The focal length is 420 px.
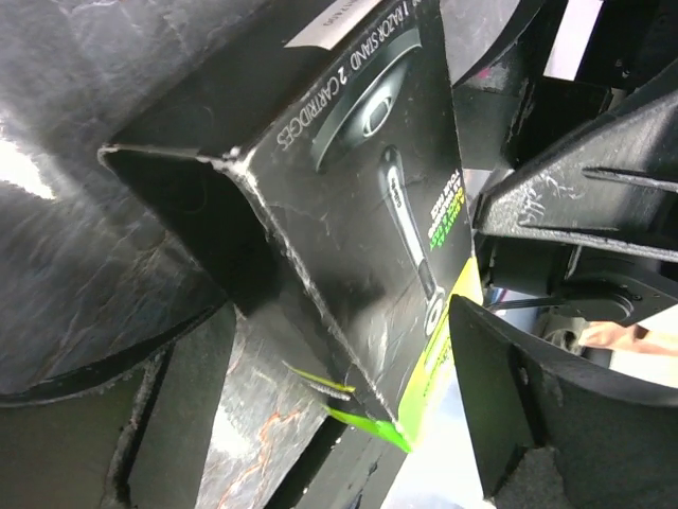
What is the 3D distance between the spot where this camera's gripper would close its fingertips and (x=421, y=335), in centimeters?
4.2

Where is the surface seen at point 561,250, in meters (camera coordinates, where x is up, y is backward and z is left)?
(0.005, -0.355, -0.186)

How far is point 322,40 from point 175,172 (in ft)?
0.161

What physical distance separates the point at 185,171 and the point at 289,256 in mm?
29

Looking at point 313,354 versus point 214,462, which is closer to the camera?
point 313,354

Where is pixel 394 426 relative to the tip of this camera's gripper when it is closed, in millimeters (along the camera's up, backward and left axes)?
(-51, -20, -22)

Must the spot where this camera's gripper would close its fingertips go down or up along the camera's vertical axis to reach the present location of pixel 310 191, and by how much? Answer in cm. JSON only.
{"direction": "up", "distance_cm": 3.4}

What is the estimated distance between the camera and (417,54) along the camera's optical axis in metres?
0.122

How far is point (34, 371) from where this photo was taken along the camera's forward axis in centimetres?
10.4

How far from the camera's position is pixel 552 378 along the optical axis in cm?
7.7

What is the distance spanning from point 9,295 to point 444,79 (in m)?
0.137

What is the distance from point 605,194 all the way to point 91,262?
0.159m

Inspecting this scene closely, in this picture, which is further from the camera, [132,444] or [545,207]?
[545,207]

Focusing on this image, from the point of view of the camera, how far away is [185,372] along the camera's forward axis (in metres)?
0.105

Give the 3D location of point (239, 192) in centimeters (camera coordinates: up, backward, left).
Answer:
(1.3, -8.3, 2.1)

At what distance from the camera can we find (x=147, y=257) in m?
0.123

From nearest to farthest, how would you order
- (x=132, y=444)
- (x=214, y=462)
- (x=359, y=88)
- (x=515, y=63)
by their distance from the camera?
(x=132, y=444), (x=359, y=88), (x=214, y=462), (x=515, y=63)

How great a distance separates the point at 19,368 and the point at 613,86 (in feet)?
0.801

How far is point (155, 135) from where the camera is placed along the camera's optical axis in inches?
3.70

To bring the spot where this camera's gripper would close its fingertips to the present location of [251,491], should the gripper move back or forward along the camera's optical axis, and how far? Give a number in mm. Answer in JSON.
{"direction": "forward", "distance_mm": 39}

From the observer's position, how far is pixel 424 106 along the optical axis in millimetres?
131

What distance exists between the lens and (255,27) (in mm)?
127

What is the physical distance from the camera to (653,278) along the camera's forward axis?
30.3cm

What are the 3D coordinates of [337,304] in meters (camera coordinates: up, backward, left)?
(-0.014, -0.117, 0.002)

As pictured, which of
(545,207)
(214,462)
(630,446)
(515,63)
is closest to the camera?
(630,446)

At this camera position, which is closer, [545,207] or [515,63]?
[545,207]
